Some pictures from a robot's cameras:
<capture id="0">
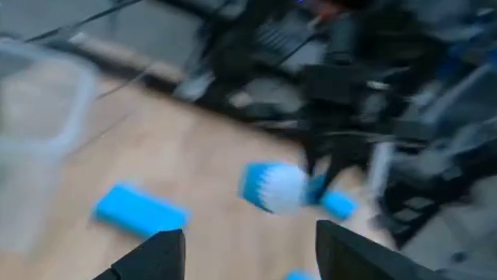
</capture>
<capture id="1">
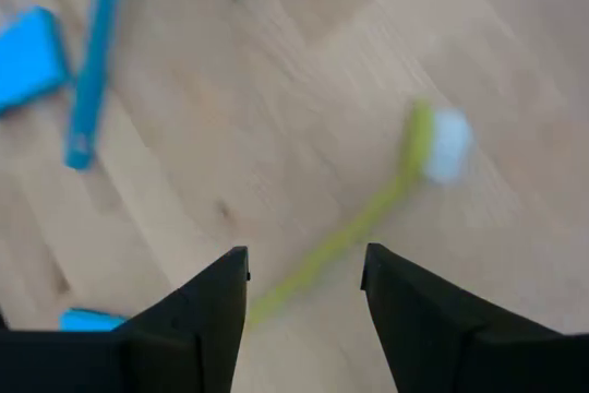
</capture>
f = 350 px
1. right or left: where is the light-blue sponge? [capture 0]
left
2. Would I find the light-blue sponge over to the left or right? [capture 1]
left
